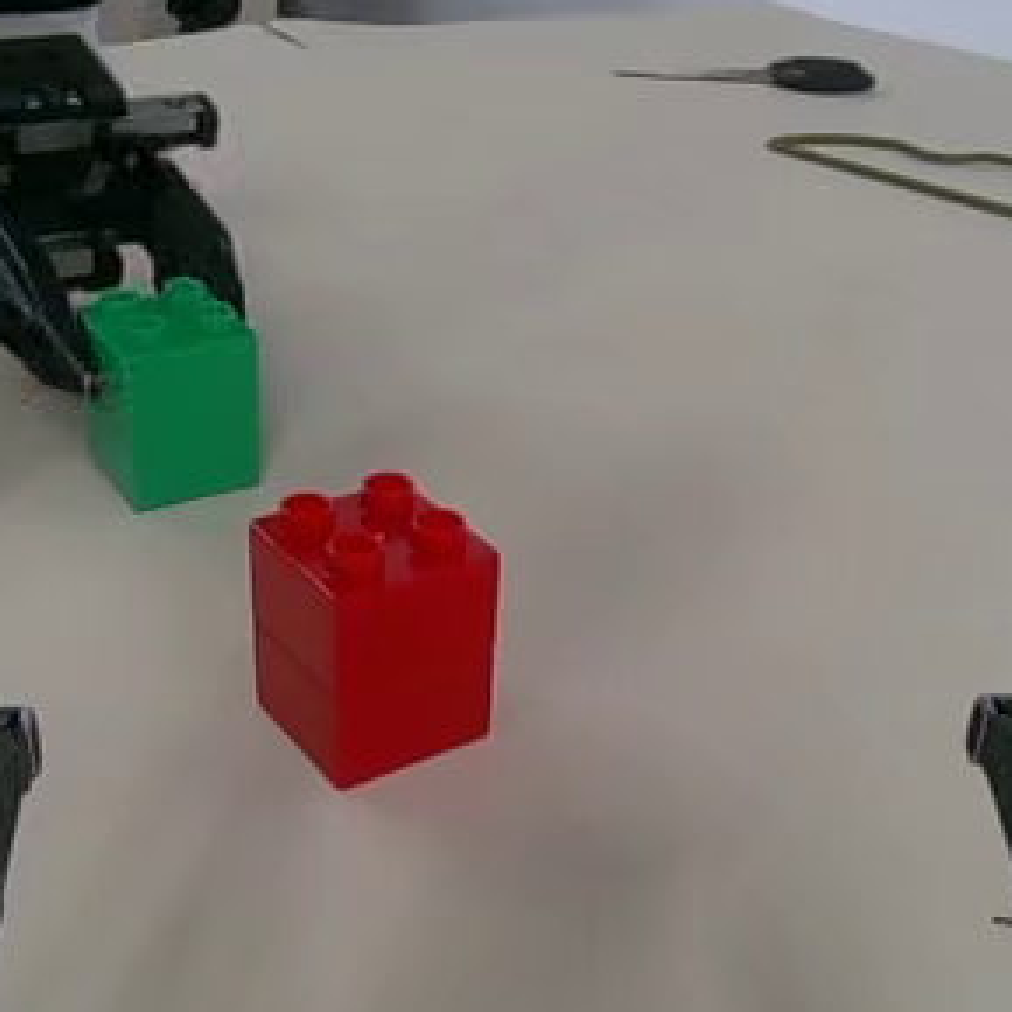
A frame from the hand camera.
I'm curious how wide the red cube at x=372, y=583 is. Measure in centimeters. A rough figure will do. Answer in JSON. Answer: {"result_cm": 4}
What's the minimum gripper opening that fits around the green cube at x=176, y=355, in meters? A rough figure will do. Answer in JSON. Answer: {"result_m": 0.04}
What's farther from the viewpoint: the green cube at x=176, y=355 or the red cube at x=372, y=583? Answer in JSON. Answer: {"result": "green cube"}
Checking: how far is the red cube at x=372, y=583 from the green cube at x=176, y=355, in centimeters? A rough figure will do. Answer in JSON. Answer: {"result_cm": 11}
